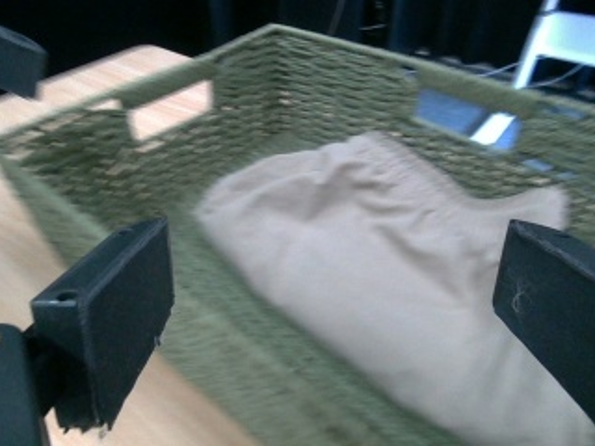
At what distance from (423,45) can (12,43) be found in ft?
7.518

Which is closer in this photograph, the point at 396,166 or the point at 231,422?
the point at 231,422

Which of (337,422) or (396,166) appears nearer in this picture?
(337,422)

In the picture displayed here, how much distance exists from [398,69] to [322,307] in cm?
19.4

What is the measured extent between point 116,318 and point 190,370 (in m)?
0.178

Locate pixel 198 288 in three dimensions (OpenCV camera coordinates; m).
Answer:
(-0.073, 0.048, 0.294)

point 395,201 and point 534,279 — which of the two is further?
point 395,201

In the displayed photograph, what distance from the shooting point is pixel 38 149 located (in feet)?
0.821

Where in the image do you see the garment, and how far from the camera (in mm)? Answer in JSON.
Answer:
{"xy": [365, 251], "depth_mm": 287}

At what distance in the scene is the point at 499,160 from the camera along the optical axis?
0.307 meters

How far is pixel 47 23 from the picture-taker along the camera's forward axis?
3.557 feet

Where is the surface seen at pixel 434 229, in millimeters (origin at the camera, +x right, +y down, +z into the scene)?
(97, 5, 287)

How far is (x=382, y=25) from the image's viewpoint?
5.739 ft

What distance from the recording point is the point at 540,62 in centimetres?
180.9

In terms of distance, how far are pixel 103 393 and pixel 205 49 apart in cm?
173.0

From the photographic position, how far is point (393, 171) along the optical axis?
0.318m

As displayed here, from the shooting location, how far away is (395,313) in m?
0.257

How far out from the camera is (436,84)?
0.992ft
